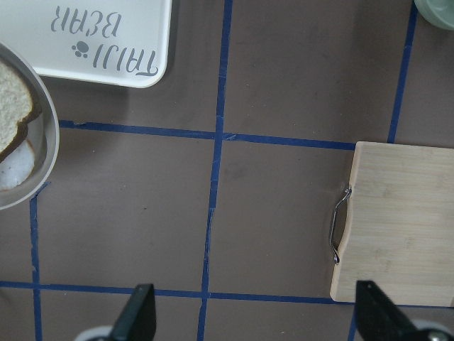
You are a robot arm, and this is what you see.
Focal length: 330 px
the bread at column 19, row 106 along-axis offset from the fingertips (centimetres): 17
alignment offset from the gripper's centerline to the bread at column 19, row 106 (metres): 0.21 to the left, 0.10 up
